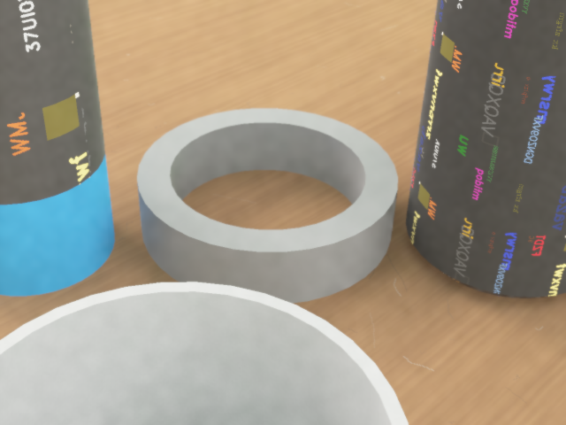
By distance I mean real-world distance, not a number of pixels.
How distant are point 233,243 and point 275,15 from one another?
0.260 metres

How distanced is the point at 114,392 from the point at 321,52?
0.319 m

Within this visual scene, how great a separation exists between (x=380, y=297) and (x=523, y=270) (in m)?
0.051

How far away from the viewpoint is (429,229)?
0.989 ft

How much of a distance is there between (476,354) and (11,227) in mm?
162

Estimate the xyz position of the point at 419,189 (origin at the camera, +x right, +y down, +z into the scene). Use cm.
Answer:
(5.0, -0.9, 30.3)

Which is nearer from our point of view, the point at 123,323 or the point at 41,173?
the point at 123,323

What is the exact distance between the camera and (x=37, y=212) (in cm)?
27.6

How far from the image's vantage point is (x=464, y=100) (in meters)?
0.265

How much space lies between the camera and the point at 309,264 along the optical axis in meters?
0.287

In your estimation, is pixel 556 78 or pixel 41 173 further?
pixel 41 173

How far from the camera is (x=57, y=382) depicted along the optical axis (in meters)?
0.171

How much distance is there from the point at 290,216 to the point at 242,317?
0.166 metres

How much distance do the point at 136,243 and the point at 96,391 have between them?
0.146 m

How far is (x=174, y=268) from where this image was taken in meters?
0.301

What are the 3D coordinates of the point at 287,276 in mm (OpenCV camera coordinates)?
(2, 22, 288)

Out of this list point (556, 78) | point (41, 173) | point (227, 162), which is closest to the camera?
point (556, 78)

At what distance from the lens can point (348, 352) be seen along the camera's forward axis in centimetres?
16.0

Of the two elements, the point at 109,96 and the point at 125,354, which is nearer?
the point at 125,354

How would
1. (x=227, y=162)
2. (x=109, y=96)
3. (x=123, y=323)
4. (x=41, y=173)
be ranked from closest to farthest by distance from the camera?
(x=123, y=323) → (x=41, y=173) → (x=227, y=162) → (x=109, y=96)

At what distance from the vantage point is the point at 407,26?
0.500 metres

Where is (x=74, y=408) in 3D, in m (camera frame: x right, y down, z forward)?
(-0.044, 0.042, 0.176)

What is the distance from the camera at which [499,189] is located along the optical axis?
0.271 meters
